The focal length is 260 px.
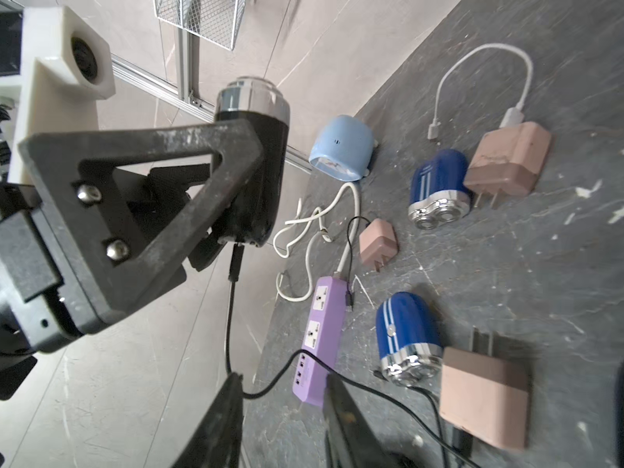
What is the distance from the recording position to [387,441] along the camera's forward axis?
9.74 inches

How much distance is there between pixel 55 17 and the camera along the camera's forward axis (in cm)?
10.6

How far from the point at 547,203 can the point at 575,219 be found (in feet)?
0.07

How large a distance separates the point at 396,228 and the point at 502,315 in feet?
0.52

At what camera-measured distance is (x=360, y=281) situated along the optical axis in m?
0.37

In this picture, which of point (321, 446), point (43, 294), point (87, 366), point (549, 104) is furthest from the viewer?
point (87, 366)

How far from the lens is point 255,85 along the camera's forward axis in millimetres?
105

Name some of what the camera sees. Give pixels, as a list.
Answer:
- plug (235,259)

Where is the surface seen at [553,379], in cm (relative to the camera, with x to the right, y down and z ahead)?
(13.9, 7.9, 16.8)

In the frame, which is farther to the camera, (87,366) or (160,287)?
(87,366)

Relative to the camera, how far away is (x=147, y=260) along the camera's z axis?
0.291 feet

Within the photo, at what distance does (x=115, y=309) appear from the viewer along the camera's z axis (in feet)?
0.27

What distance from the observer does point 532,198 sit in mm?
215

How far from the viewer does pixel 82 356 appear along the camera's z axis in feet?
1.78

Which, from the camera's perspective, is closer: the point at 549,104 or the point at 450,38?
the point at 549,104

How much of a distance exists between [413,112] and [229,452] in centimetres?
43.6

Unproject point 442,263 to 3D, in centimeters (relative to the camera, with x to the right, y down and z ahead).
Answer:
(12.2, 2.7, 26.4)

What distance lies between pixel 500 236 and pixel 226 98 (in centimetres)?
22.6
